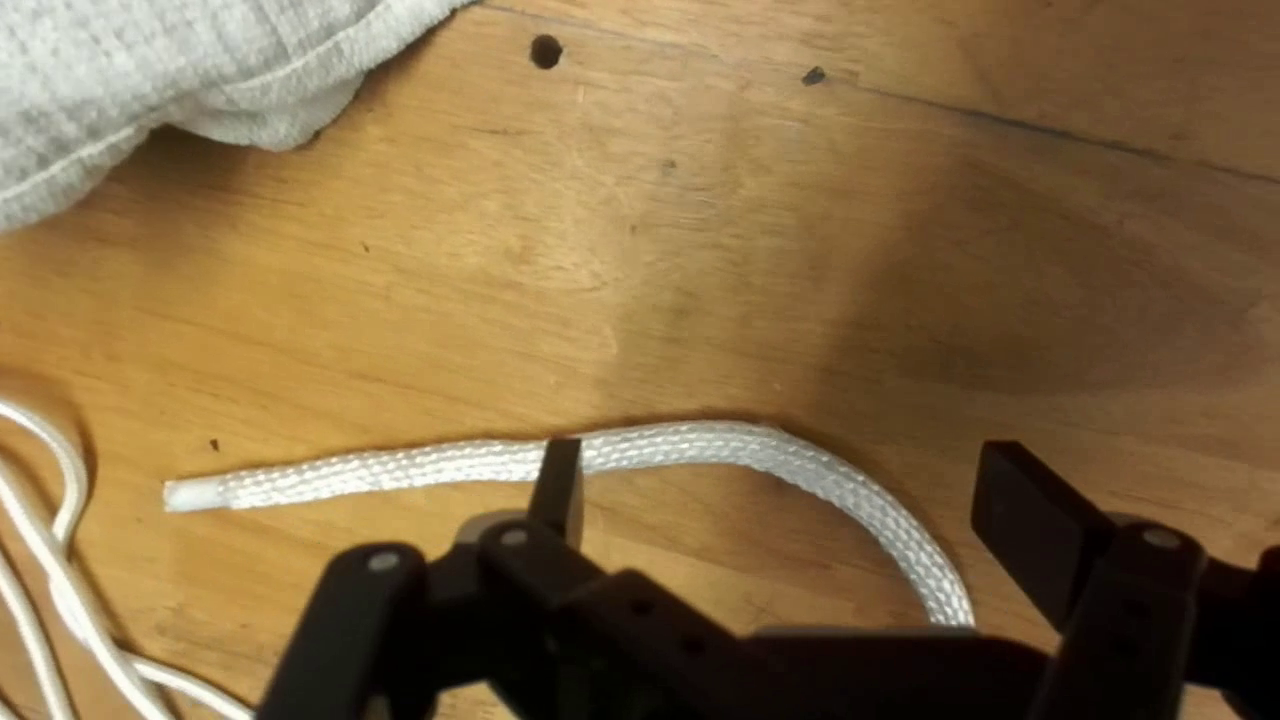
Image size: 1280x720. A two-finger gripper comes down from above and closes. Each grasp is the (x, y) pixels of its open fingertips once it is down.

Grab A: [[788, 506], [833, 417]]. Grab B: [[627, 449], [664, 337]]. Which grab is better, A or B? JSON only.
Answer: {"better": "A", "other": "finger_hits_object"}

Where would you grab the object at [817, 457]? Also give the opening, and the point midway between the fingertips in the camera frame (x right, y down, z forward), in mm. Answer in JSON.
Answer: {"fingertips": [[789, 512], [839, 413]], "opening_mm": 36, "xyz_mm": [53, 31, 228]}

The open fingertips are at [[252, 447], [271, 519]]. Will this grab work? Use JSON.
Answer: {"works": true}

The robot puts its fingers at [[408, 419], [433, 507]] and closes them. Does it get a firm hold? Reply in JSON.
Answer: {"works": true}

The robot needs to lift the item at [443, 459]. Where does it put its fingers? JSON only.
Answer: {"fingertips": [[359, 414], [391, 522]]}

